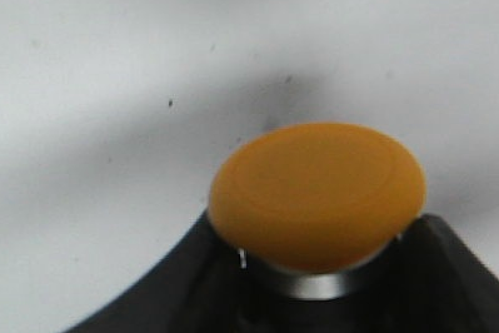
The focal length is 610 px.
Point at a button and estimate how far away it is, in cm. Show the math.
Location: (313, 197)
Endpoints: (210, 197), (424, 197)
Size in pixels = 424 - 210 = 214 px
True size ~ 3.9 cm
Distance from the camera = focal length * true size / size in pixels = 610 * 3.9 / 214 = 11.1 cm
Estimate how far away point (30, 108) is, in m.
0.166
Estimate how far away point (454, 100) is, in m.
0.181
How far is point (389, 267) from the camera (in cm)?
11.0
